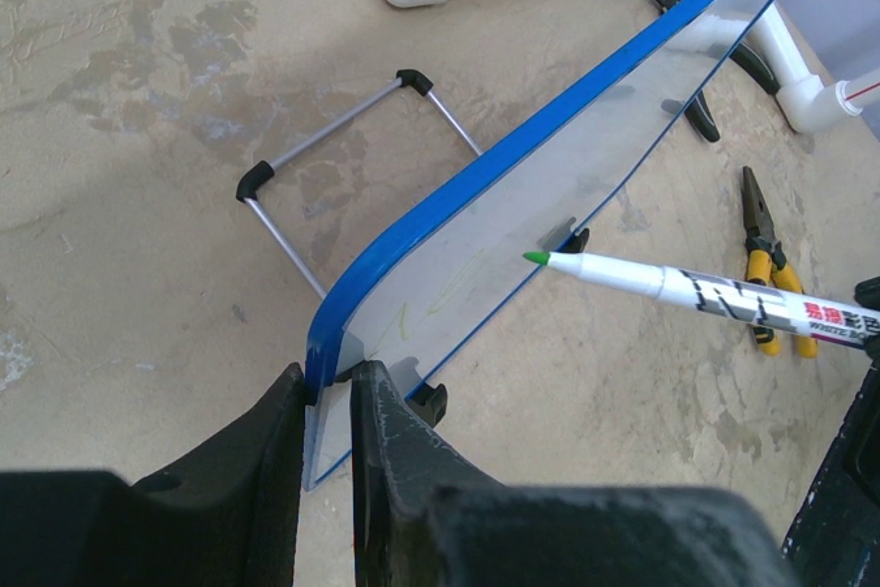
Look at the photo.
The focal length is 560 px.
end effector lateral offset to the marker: 117 mm right.
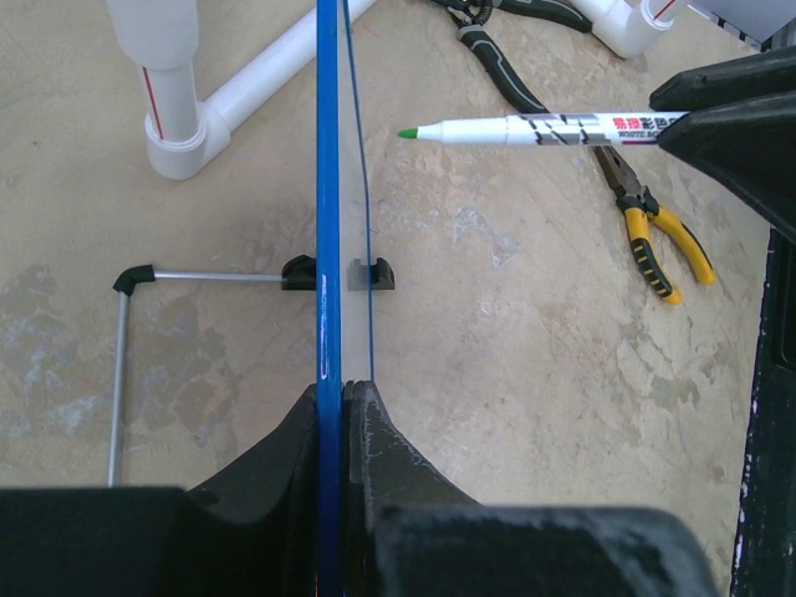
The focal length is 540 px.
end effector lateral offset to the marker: 91 mm right.
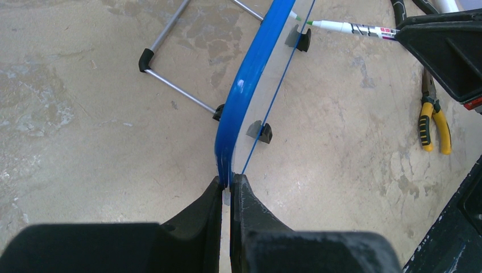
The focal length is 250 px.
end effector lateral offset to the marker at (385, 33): 138 mm right.
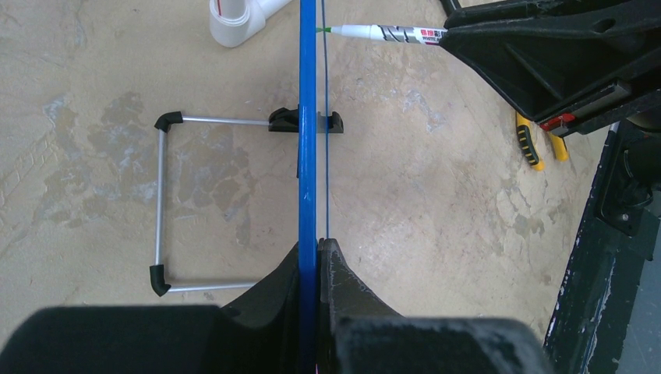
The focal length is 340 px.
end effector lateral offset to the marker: 60 mm right.
